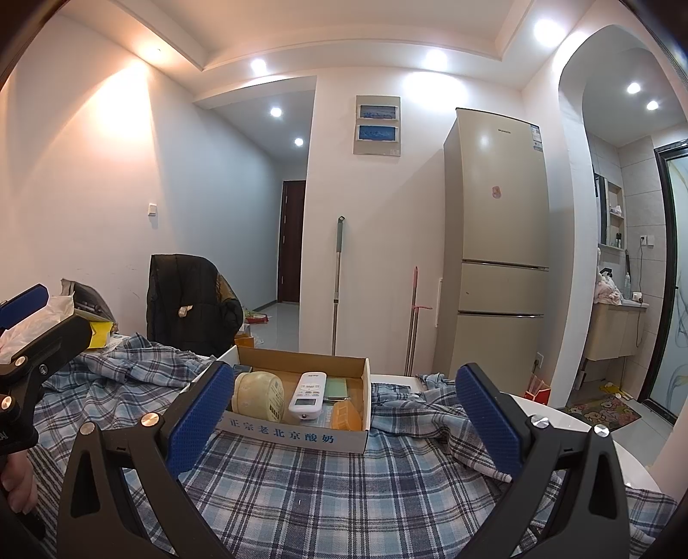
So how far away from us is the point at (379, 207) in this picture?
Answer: It's about 1.64 m away.
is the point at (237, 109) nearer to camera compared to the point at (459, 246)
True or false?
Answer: false
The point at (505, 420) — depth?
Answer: I'd estimate 0.06 m.
